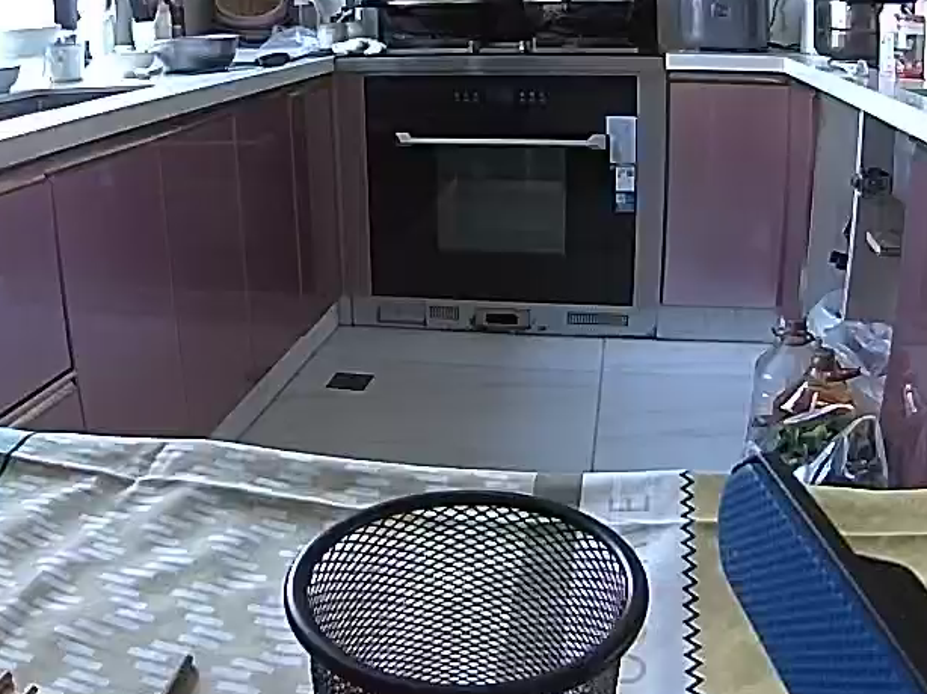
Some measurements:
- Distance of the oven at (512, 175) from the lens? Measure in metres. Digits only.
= 2.51
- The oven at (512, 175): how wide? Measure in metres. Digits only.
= 0.82
